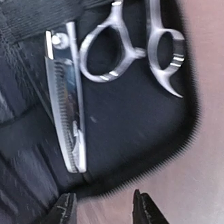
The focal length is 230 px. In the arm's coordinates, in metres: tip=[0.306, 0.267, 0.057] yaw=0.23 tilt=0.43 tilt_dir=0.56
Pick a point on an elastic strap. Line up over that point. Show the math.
Elastic strap: at (49, 0)
Going straight down, the gripper lands at: (80, 164)
Error right in the picture ~ -0.012 m
Error up in the picture ~ 0.086 m
Picture right, in the arm's axes = (cos(yaw), sin(yaw)) = (cos(0.23), sin(0.23)) = (0.974, 0.228)
Picture up, in the arm's axes = (-sin(yaw), cos(yaw)) = (-0.228, 0.974)
Move = error right * picture right + error up * picture up = -0.012 * (0.974, 0.228) + 0.086 * (-0.228, 0.974) = (-0.031, 0.081) m
Target = tip + move = (0.306, 0.267) + (-0.031, 0.081) = (0.275, 0.348) m
Length of the move = sqrt((-0.031)**2 + 0.081**2) = 0.087 m
Lined up before moving (within 0.02 m)? 0.087 >= 0.02, so no
